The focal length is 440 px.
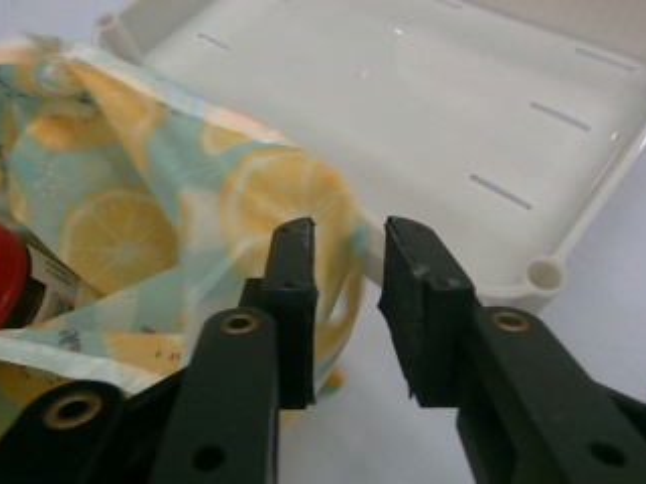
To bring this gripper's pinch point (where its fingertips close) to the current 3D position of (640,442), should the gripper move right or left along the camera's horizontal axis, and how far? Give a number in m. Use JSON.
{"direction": "right", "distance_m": 0.027}

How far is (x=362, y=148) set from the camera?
10.18 inches

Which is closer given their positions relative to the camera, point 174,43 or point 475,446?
point 475,446

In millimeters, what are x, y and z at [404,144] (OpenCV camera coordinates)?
(48, -57, 256)

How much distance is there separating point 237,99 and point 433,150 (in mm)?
135

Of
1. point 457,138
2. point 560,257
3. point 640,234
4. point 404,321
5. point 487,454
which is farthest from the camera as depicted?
point 457,138

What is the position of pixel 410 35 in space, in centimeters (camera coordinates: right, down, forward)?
(6.0, -14.2, 30.0)

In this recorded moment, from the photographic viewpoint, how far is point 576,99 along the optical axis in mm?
254

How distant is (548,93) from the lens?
25.9 cm

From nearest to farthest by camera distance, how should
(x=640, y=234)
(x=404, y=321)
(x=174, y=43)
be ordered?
(x=404, y=321), (x=640, y=234), (x=174, y=43)

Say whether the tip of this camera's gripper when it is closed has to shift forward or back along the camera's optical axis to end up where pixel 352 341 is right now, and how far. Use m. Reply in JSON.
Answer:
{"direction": "forward", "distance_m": 0.097}

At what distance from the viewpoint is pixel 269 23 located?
328mm

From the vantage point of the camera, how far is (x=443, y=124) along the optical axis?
25.9 centimetres

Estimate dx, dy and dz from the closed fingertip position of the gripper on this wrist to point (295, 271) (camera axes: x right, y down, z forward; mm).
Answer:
(-14, -1, -29)

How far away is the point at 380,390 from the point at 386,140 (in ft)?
0.465

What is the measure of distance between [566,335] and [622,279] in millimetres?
41

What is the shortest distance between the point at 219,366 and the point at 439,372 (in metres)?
0.041

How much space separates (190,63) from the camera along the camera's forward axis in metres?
0.319

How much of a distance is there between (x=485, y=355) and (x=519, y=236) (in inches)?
6.58

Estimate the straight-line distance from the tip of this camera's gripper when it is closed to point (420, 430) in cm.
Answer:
11.0

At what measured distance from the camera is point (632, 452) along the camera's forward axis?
0.157 feet

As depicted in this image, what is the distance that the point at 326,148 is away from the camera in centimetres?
26.2

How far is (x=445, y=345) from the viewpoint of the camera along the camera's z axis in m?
0.080

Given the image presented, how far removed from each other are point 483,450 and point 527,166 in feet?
0.661

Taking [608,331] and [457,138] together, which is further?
[457,138]

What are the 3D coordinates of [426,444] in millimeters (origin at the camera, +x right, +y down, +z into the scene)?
(44, 85, 183)

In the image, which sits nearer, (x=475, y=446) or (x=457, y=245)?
(x=475, y=446)
